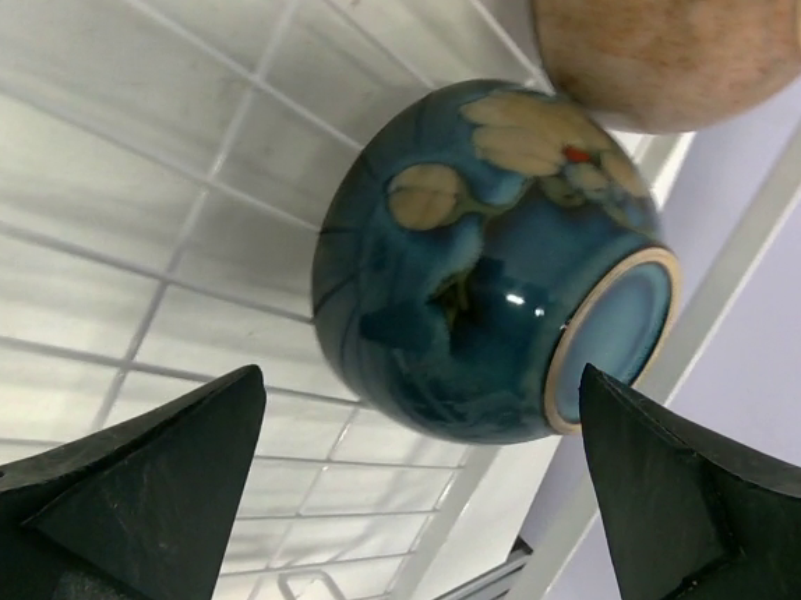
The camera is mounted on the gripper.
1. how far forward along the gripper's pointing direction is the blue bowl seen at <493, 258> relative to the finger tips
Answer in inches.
0.7
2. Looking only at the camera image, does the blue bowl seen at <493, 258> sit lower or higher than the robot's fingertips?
Higher.
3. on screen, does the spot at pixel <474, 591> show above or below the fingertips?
Below.
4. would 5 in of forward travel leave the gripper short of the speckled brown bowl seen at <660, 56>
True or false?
False.
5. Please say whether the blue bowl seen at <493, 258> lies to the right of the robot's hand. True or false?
True.
